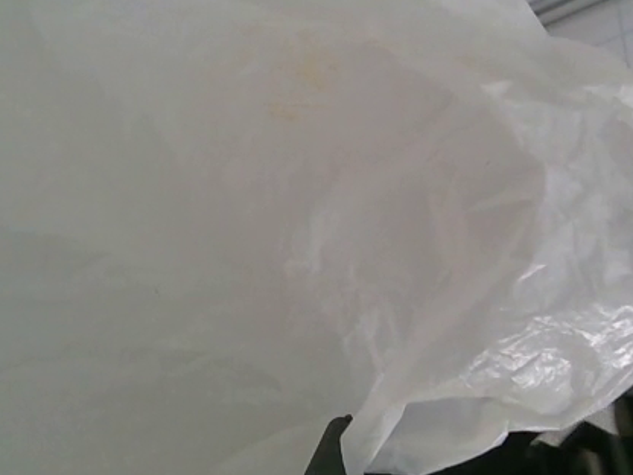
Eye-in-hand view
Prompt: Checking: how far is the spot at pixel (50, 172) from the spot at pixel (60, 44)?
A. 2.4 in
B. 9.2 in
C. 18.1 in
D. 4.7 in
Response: A.

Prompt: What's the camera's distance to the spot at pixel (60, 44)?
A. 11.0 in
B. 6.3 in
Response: A.

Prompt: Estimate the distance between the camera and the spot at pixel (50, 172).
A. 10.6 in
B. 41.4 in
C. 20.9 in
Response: A.

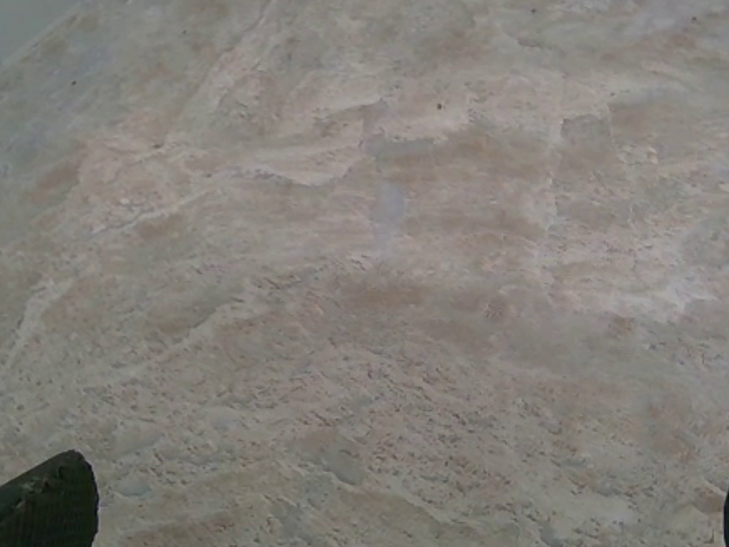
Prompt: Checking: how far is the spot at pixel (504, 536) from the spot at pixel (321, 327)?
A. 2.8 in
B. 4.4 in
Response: A.

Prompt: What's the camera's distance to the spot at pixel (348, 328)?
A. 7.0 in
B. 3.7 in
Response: A.

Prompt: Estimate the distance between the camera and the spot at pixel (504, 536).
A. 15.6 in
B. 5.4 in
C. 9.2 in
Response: B.

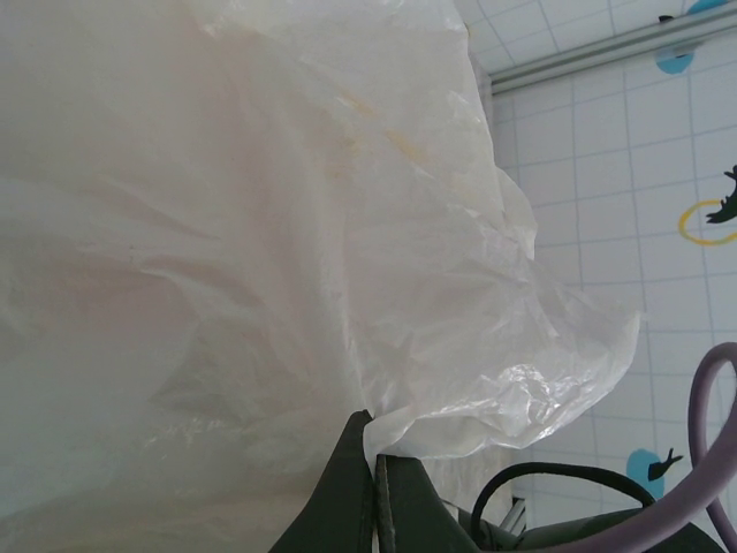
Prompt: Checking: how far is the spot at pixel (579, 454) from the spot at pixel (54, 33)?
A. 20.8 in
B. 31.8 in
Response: B.

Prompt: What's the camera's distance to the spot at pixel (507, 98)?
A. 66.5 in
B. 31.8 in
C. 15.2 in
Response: B.

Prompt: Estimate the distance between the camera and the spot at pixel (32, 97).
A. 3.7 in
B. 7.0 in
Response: B.

